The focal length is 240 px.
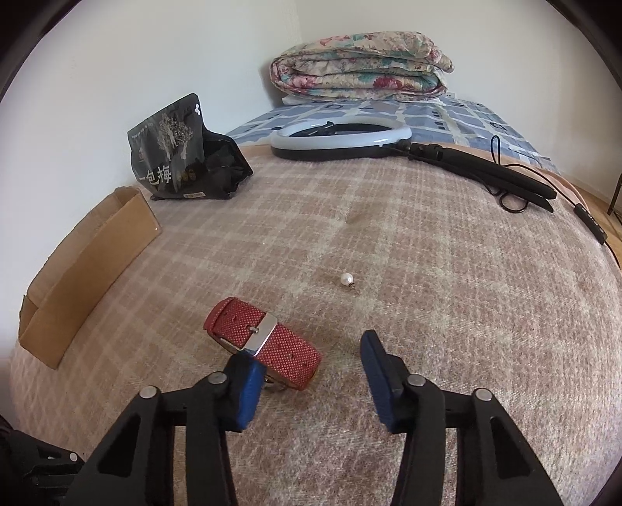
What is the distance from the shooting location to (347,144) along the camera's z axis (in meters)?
0.29

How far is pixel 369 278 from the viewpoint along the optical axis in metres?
0.16

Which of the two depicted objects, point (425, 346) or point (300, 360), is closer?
point (300, 360)

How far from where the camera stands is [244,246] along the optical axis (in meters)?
0.21

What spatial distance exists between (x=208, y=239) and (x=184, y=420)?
0.645ft

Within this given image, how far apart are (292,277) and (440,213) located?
0.15 meters

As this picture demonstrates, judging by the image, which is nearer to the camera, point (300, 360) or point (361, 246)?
point (300, 360)

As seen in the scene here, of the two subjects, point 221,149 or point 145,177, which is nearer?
point 221,149

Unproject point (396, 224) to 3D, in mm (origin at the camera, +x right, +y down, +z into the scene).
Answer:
(72, -40, 197)

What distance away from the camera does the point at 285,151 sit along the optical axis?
33.7cm

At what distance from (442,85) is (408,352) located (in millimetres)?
995

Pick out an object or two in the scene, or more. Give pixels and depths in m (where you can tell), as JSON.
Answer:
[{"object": "loose pearl", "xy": [346, 278], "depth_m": 0.159}, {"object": "red watch", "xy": [264, 343], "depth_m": 0.089}, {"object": "black snack pouch", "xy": [170, 152], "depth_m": 0.271}, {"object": "ring light", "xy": [338, 136]}, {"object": "folded floral quilt", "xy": [361, 65]}, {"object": "shallow cardboard box", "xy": [89, 272]}]

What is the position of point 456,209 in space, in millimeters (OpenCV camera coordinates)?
(141, -60, 199)

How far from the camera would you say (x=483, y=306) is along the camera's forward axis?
0.13m

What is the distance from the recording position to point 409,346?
123 mm

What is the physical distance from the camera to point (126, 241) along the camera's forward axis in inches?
8.61

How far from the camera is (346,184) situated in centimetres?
25.6

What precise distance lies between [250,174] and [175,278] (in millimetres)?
197
